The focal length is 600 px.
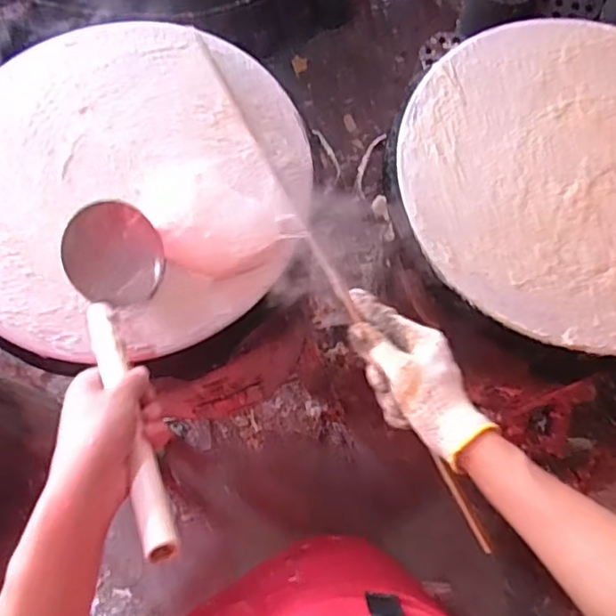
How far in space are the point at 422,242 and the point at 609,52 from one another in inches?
12.56

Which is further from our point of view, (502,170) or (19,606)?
(502,170)

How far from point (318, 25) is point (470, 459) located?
1465mm

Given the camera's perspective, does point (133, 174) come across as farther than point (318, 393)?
No

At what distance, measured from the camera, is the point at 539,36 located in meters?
0.657

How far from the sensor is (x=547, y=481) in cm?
42.8

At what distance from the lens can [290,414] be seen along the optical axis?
1383 millimetres

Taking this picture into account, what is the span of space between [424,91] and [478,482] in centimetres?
40.2

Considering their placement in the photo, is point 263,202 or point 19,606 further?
point 263,202

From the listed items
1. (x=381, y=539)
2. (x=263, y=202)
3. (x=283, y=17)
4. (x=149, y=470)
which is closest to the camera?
(x=149, y=470)

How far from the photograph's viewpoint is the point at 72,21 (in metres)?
1.224

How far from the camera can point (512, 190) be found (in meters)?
0.589

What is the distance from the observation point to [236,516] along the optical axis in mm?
1341

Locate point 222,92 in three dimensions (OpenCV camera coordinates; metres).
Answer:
(-0.090, -0.228, 0.634)

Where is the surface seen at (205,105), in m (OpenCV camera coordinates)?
(-0.108, -0.212, 0.628)

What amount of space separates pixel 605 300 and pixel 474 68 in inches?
11.12

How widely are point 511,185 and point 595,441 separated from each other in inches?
39.63

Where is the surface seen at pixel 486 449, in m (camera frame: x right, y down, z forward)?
(0.136, 0.108, 0.457)

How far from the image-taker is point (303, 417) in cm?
138.1

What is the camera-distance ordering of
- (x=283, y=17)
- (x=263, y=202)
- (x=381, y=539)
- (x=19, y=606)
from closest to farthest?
(x=19, y=606) < (x=263, y=202) < (x=381, y=539) < (x=283, y=17)

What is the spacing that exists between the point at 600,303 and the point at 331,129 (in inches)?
44.49

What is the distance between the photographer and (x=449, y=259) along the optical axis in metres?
0.574

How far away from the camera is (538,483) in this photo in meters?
0.427
